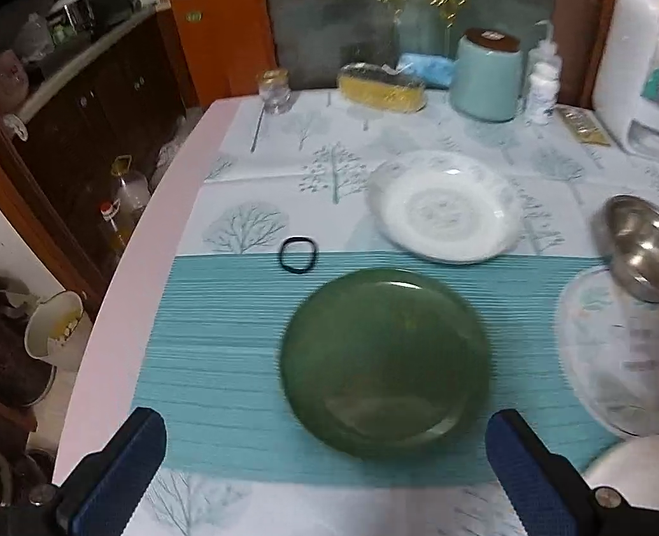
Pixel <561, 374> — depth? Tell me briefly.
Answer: 296 millimetres.
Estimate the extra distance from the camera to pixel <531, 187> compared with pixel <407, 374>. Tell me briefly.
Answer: Just about 143 millimetres.
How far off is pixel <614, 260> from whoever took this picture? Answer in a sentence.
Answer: It's roughly 336 millimetres from the lens.
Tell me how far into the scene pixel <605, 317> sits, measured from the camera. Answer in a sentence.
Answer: The depth is 326 millimetres.
